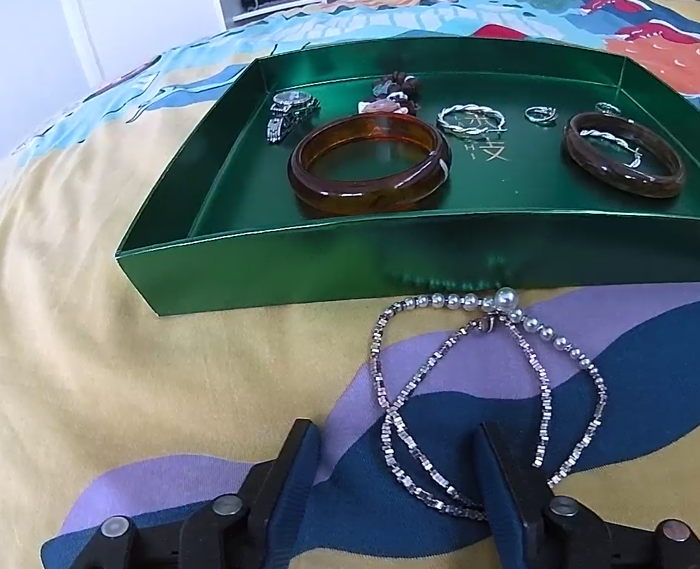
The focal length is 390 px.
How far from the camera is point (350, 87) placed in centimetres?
26.4

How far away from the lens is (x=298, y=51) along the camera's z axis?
261 millimetres

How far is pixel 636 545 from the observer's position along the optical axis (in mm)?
51

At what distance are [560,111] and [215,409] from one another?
25.4 centimetres

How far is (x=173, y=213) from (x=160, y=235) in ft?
0.051

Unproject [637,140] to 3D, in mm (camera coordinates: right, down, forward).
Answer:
(164, -92, 175)

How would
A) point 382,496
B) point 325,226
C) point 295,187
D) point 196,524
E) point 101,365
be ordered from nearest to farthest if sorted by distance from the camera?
point 196,524
point 382,496
point 325,226
point 101,365
point 295,187

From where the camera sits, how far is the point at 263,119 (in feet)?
0.809

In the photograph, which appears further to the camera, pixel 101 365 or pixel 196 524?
pixel 101 365

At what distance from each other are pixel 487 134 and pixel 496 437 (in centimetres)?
16.7

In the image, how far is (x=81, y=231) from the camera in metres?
0.204

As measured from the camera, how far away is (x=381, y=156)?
0.612 ft

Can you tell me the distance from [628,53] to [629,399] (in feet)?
1.377

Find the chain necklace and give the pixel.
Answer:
[544, 396]

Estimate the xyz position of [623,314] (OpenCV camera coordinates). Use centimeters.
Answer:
(9.4, 0.8, 11.1)

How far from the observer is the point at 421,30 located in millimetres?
345

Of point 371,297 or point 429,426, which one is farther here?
point 371,297

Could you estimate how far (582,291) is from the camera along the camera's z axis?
0.120m
